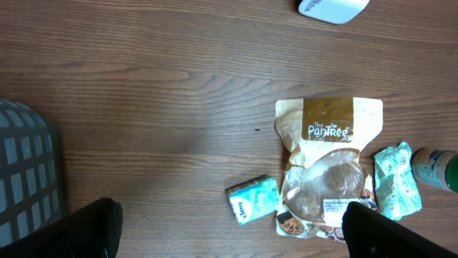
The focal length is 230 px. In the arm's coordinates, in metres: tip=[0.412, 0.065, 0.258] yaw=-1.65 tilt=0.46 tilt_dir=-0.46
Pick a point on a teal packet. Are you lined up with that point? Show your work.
Teal packet: at (396, 190)
Spot straight below the gripper: (198, 145)
Gap right in the image ~ 0.333 m
Gap up in the image ~ -0.074 m
Image right, in the arm's axes = (cos(yaw), sin(yaw)) = (cos(-1.65), sin(-1.65)) = (-0.079, -0.997)
Image up, in the arm's axes = (-sin(yaw), cos(yaw)) = (0.997, -0.079)
Move = gap right * image right + gap up * image up = 0.333 * (-0.079, -0.997) + (-0.074) * (0.997, -0.079) = (-0.100, -0.326) m
Goal = tip + move = (0.412, 0.065) + (-0.100, -0.326) = (0.312, -0.261) m
Length of the move = sqrt((-0.100)**2 + (-0.326)**2) = 0.341 m
Lined up (within 0.02 m)? 0.341 >= 0.02, so no
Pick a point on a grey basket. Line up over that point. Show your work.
Grey basket: at (32, 200)
Spot straight below the gripper: (198, 145)
Gap right in the image ~ -0.171 m
Gap up in the image ~ -0.045 m
Image right, in the arm's axes = (cos(yaw), sin(yaw)) = (cos(-1.65), sin(-1.65)) = (-0.079, -0.997)
Image up, in the arm's axes = (-sin(yaw), cos(yaw)) = (0.997, -0.079)
Move = gap right * image right + gap up * image up = -0.171 * (-0.079, -0.997) + (-0.045) * (0.997, -0.079) = (-0.031, 0.174) m
Goal = tip + move = (0.412, 0.065) + (-0.031, 0.174) = (0.381, 0.239) m
Length of the move = sqrt((-0.031)**2 + 0.174**2) = 0.177 m
Lined up before the move (within 0.02 m)? 0.177 >= 0.02, so no
